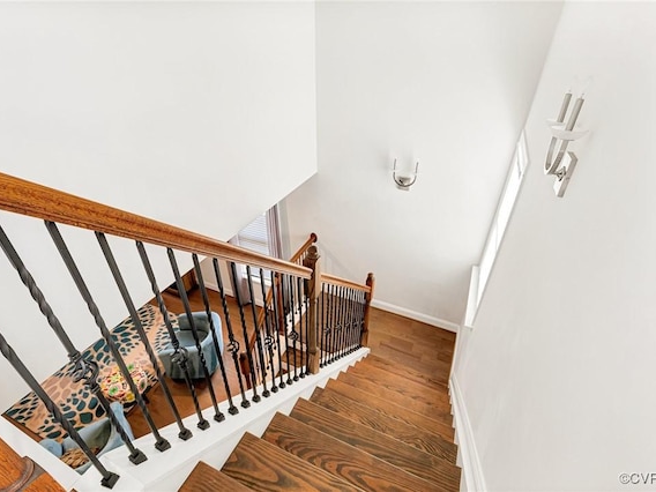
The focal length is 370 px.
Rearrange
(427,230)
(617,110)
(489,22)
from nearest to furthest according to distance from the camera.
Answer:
(617,110)
(489,22)
(427,230)

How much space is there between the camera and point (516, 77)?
3.03 m

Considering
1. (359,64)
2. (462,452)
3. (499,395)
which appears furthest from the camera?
(359,64)

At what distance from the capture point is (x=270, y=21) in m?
2.80

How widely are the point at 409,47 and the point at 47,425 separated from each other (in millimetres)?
4777

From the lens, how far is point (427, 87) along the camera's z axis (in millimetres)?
3356

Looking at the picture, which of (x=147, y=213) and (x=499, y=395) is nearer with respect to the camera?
(x=499, y=395)

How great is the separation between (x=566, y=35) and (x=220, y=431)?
2788 millimetres

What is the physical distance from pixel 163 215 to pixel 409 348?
3.37 meters

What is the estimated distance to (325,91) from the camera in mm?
3779

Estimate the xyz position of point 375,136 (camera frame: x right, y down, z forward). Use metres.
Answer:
(0.49, -1.13, 3.80)

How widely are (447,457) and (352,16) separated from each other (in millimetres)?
3530

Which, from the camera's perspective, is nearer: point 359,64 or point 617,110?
point 617,110

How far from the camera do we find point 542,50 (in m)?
2.86

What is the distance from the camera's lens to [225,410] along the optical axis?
163cm

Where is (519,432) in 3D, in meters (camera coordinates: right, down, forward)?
(0.67, 0.65, 1.30)

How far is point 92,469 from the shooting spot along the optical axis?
105 centimetres

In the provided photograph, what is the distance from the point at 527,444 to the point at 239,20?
278cm

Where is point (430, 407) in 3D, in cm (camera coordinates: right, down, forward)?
(87, 137, 314)

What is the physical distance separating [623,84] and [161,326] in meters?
4.96

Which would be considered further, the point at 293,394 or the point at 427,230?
the point at 427,230

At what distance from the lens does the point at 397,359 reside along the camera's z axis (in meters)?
4.35

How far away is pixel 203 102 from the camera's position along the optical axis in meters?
2.32
